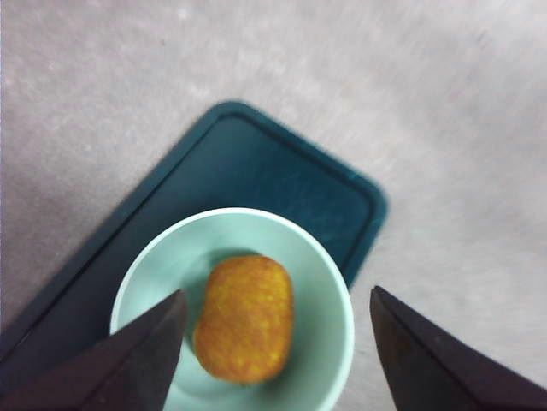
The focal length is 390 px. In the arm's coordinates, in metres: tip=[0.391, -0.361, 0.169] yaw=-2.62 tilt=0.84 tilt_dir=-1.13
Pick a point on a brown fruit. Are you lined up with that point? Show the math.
Brown fruit: at (244, 329)
Where the gripper would land, going straight down: (266, 342)
Gap right in the image ≈ -0.013 m
Gap up in the image ≈ 0.006 m
Image right, in the arm's axes = (cos(yaw), sin(yaw)) = (cos(-2.62), sin(-2.62)) = (-0.867, -0.498)
Image up, in the arm's axes = (-sin(yaw), cos(yaw)) = (0.498, -0.867)
Move = gap right · image right + gap up · image up = -0.013 · (-0.867, -0.498) + 0.006 · (0.498, -0.867) = (0.014, 0.001) m
New position = tip + move = (0.391, -0.361) + (0.014, 0.001) = (0.405, -0.360) m
Length of the move = √(0.014² + 0.001²) = 0.014 m
Lined up (within 0.02 m)? 0.014 < 0.02, so yes
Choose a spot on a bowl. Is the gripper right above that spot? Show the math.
Bowl: at (179, 259)
Where the gripper would land, going straight down: (266, 342)
Gap right in the image ≈ -0.053 m
Gap up in the image ≈ 0.049 m
Image right, in the arm's axes = (cos(yaw), sin(yaw)) = (cos(-2.62), sin(-2.62)) = (-0.867, -0.498)
Image up, in the arm's axes = (-sin(yaw), cos(yaw)) = (0.498, -0.867)
Move = gap right · image right + gap up · image up = -0.053 · (-0.867, -0.498) + 0.049 · (0.498, -0.867) = (0.070, -0.016) m
New position = tip + move = (0.391, -0.361) + (0.070, -0.016) = (0.461, -0.377) m
Length of the move = √(0.070² + (-0.016)²) = 0.072 m
Lined up (within 0.02 m)? 0.072 ≥ 0.02, so no
